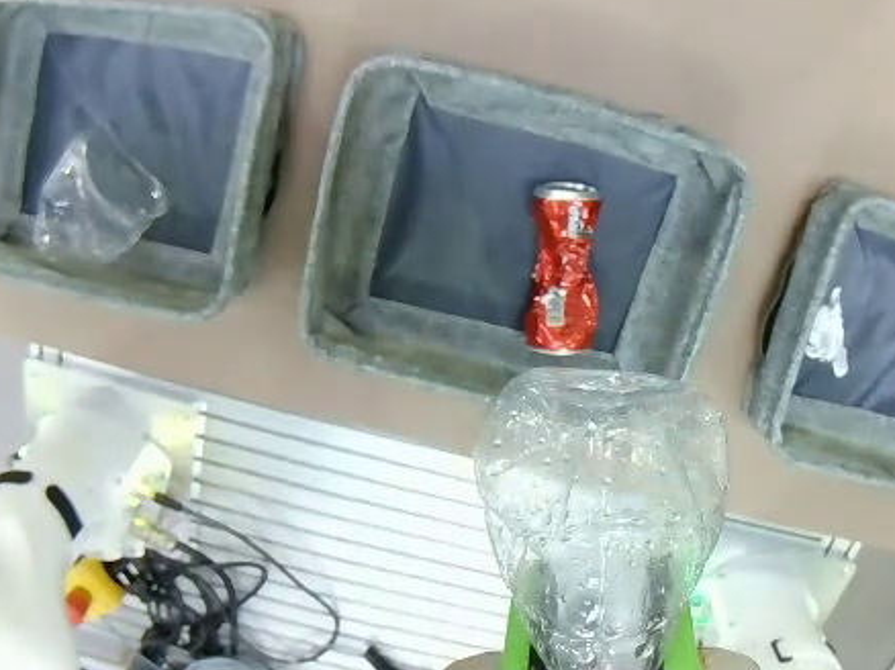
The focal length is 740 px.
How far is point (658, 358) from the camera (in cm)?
57.7
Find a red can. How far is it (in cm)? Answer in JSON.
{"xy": [564, 207], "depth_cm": 50.9}
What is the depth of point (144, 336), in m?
0.58
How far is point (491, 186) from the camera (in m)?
0.54
